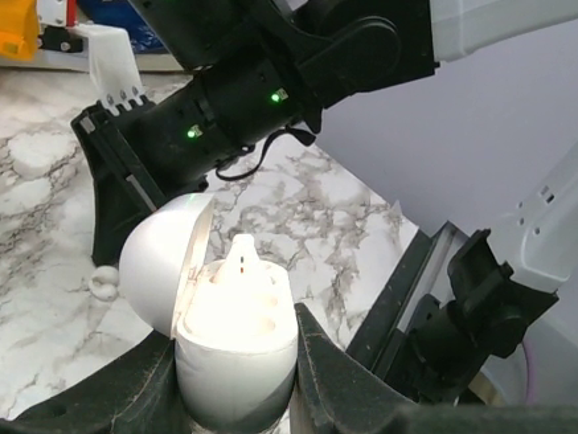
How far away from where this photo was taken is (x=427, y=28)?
29.2 cm

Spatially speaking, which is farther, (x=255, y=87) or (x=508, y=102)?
(x=508, y=102)

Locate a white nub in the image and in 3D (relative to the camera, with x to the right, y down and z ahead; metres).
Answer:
(242, 253), at (-0.011, 0.009, 0.125)

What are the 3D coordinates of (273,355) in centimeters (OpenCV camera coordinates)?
(-0.3, 2.5, 9.2)

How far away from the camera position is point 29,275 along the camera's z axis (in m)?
0.366

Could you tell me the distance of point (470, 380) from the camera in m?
0.516

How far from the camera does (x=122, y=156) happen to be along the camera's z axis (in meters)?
0.328

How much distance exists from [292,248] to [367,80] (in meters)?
0.288

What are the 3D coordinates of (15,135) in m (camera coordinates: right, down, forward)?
(-0.250, -0.074, 0.463)

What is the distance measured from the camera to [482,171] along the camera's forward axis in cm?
74.7

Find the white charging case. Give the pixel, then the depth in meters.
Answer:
(236, 369), 0.090 meters

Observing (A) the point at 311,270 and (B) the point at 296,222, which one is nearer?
(A) the point at 311,270

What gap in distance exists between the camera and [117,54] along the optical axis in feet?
1.143

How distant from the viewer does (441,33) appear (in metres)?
0.295

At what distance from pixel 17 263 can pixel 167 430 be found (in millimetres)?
327

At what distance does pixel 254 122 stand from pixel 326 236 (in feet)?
1.003

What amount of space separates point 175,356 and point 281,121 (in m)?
0.243

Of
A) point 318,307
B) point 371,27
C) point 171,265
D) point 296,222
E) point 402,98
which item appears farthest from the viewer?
point 402,98

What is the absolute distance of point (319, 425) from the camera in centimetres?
6.6
